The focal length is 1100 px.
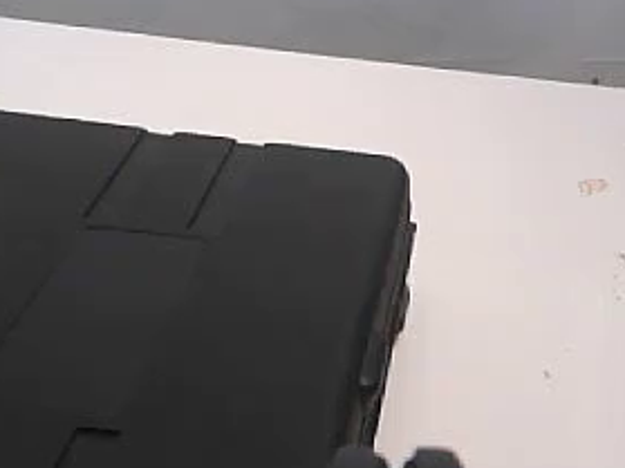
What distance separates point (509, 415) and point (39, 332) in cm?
17.7

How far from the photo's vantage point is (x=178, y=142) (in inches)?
17.63

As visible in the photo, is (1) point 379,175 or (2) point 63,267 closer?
(2) point 63,267

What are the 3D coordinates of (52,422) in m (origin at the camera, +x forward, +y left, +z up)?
(0.300, 0.070, -0.051)

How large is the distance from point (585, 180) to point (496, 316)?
143 millimetres

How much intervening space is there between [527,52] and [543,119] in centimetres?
38.7

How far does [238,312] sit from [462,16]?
70.7 cm

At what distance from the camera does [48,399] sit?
30.9 centimetres

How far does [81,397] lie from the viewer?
0.31 meters

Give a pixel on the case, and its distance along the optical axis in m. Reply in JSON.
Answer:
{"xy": [45, 415], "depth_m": 0.303}

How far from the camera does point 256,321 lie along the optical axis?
1.119 feet

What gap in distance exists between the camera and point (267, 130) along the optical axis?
60.5 cm

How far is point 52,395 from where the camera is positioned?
310mm

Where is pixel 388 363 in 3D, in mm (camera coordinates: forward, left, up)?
(432, -30, -51)

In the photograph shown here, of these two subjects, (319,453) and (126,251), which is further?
(126,251)

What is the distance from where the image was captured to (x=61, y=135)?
1.484ft

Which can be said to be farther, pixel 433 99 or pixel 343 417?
pixel 433 99

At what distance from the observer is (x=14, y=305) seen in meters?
0.35
